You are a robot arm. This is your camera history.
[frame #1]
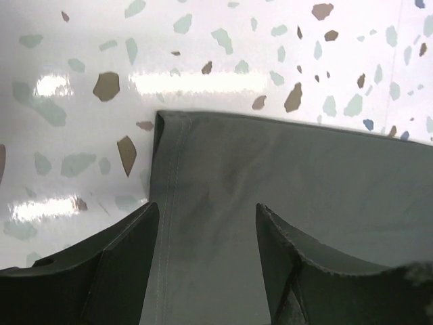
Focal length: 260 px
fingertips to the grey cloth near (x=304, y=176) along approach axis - 0.069 meters
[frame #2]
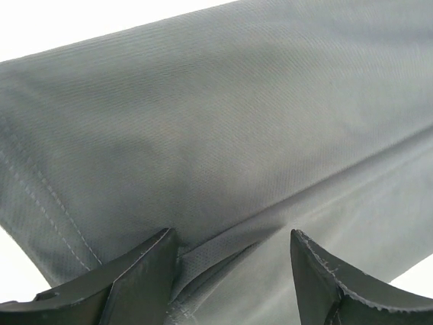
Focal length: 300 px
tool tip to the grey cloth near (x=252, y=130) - 0.053 meters
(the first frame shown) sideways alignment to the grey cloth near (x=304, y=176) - 0.083 meters to the right
